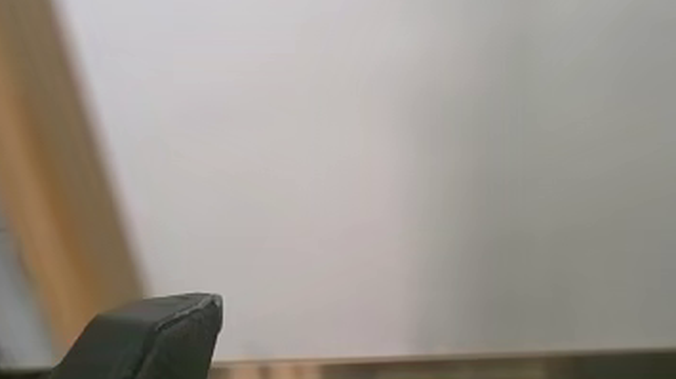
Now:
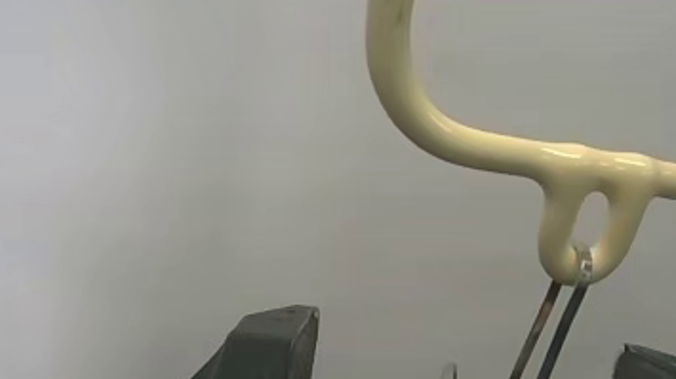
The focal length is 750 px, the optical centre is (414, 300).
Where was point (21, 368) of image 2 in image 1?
[372, 210]
